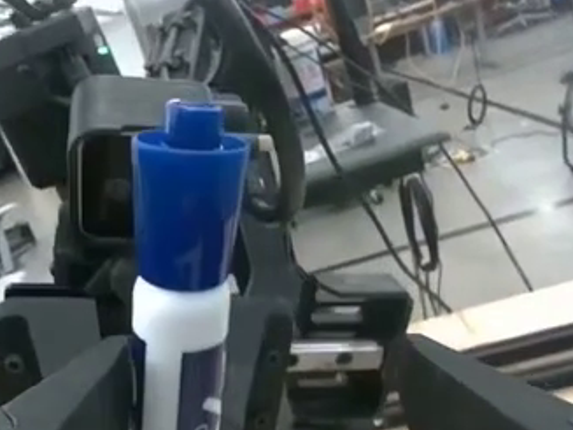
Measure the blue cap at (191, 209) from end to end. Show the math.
Actual size ≈ 3.0 cm
Endpoints: (191, 104), (191, 290)
Size in the image = 290 - 104 = 186 px
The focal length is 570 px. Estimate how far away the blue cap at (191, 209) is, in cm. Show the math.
Distance from the camera = focal length × actual size / size in the image = 570 × 3.0 / 186 = 9.2 cm
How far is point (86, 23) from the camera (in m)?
0.224
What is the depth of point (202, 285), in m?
0.096
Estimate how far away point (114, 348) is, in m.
0.099
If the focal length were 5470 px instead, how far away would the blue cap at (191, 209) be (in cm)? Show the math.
Distance from the camera = focal length × actual size / size in the image = 5470 × 3.0 / 186 = 88.2 cm
